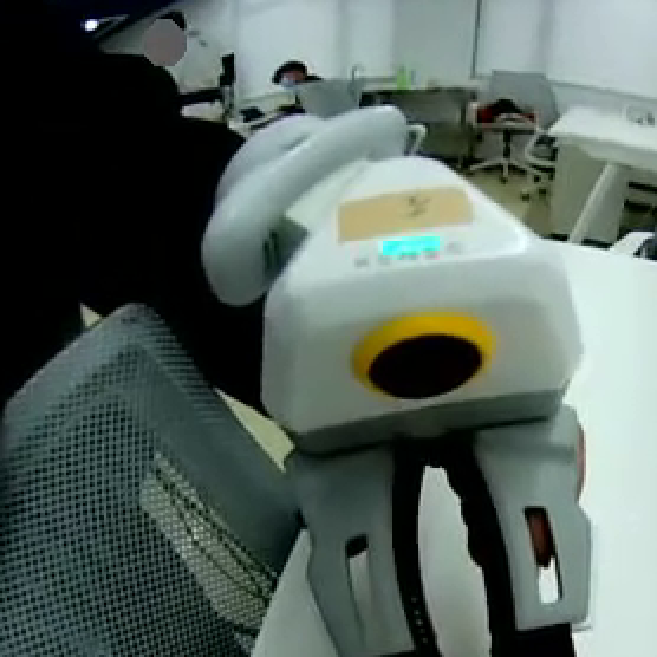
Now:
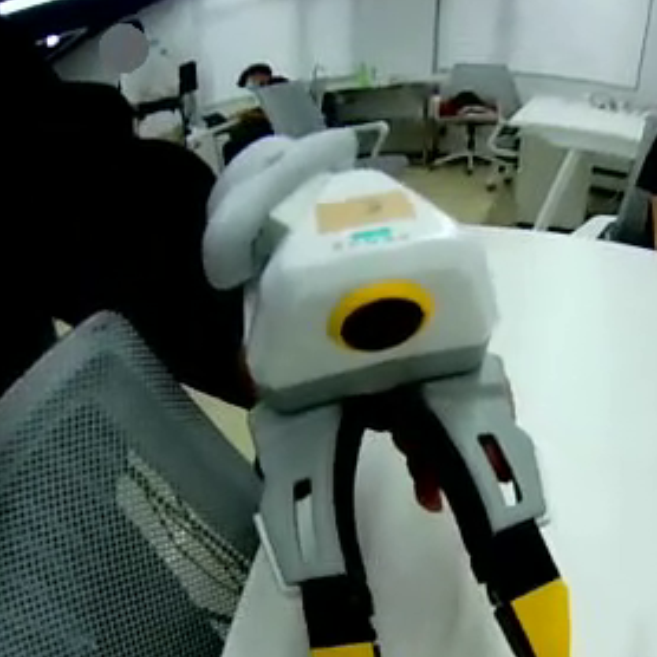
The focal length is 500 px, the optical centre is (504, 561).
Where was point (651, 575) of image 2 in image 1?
out of view
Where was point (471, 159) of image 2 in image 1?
[506, 167]
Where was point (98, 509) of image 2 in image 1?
[120, 512]
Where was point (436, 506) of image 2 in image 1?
moved
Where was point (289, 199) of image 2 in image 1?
moved
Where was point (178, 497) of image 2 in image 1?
[205, 504]
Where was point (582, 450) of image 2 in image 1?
[625, 478]
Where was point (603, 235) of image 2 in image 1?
[640, 251]
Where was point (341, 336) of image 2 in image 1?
moved
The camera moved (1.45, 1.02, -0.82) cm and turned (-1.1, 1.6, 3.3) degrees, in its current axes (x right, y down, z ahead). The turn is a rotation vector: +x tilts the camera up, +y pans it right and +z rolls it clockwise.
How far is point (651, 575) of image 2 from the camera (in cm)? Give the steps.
In image 1: out of view, so can't triangulate
Depth by eye ≈ 27.8 cm
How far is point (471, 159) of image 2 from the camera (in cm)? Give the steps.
In image 1: (506, 167)
Lens distortion: too large to triangulate
Depth by eye ≈ 292.5 cm
